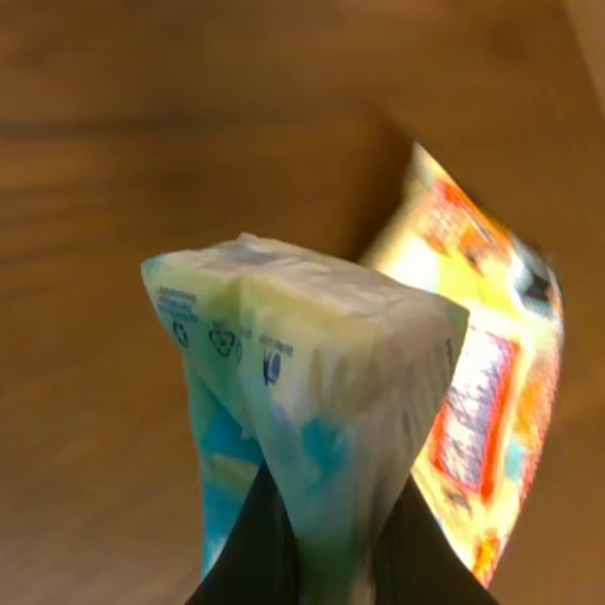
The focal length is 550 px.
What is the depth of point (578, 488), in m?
0.32
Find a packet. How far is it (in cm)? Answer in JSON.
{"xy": [444, 251], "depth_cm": 25.7}
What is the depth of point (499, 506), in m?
0.25
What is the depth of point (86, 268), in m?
0.24
